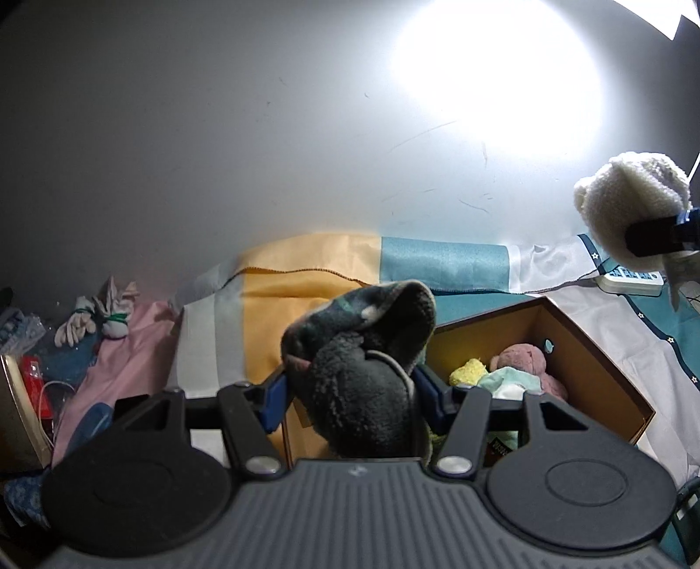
<question>Check which of the spot at pixel (169, 316) and the spot at pixel (112, 179) is farther from the camera.</question>
<answer>The spot at pixel (169, 316).</answer>
<question>camera to the spot at pixel (82, 303) distance pls
Answer in centimeters. No need to be exact.</question>
<answer>Approximately 49 cm.</answer>
<question>Tell me if the spot at pixel (383, 328) is farther away than the spot at pixel (265, 231).</question>
<answer>No.</answer>
<question>Hey, which is nearer the camera, the spot at pixel (532, 180) or the spot at pixel (621, 381)?</question>
<answer>The spot at pixel (621, 381).</answer>
